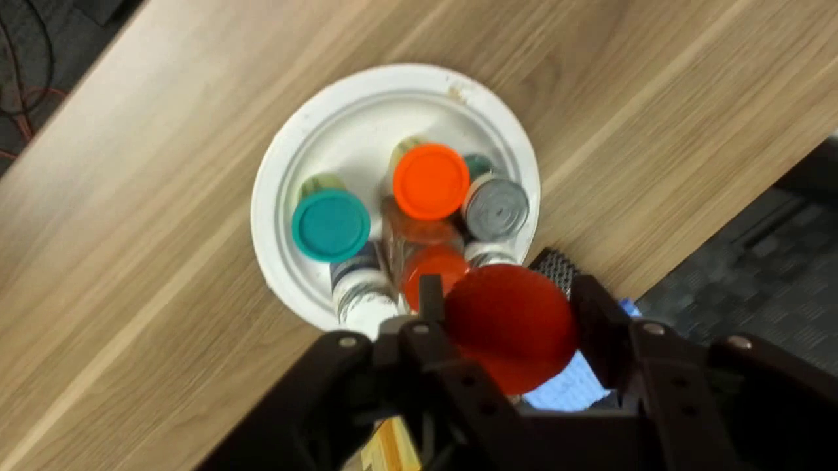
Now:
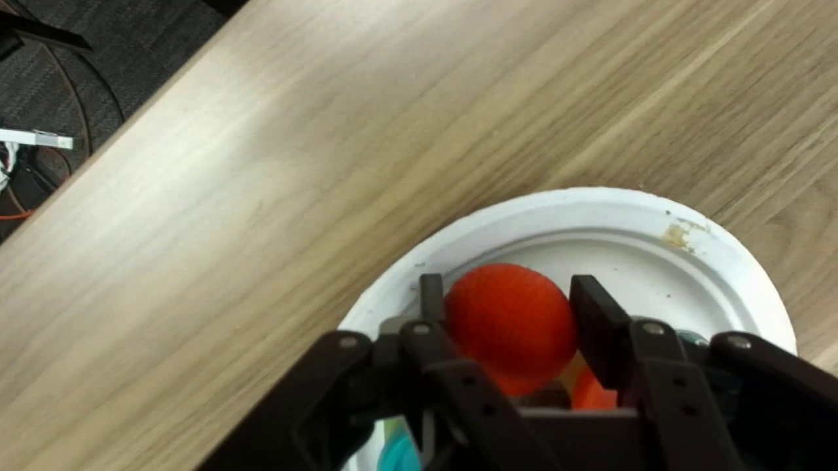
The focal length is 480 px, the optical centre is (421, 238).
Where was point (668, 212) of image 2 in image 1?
[448, 77]
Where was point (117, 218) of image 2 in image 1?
[118, 97]
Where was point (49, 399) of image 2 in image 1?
[91, 214]
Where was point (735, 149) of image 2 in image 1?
[495, 37]
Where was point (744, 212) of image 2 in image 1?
[504, 77]
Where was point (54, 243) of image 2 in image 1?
[80, 115]
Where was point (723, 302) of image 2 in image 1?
[490, 131]
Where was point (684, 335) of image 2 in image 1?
[474, 154]
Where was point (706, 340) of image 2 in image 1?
[487, 156]
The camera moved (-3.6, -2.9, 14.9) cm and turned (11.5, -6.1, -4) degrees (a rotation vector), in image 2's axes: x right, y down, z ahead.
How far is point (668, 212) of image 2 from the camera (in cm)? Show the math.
Same point in image 1: (448, 77)
Lens distortion: small
Corrected for the turn = (448, 77) rotated by (-11.5, 6.1, 4) degrees = (505, 181)
Shift in x = 505 − 668 = -163 px
Pixels from centre = 505 − 421 = 84 px
Depth = (focal length × move right − pixels from centre × move ahead) ÷ shift = (480 × (-3.6) − 84 × 14.9) ÷ (-163) = (-1728 − 1251.6) ÷ (-163) = -2979.6 ÷ (-163) = 18.3 cm
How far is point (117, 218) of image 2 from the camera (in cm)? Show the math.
Same point in image 1: (118, 97)
Lens distortion: small
Corrected for the turn = (118, 97) rotated by (-11.5, 6.1, 4) degrees = (201, 185)
Shift in x = 201 − 117 = 84 px
Pixels from centre = 201 − 421 = -220 px
Depth = (focal length × move right − pixels from centre × move ahead) ÷ shift = (480 × (-3.6) − (-220) × 14.9) ÷ 84 = (-1728 − (-3278)) ÷ 84 = 1550 ÷ 84 = 18.5 cm
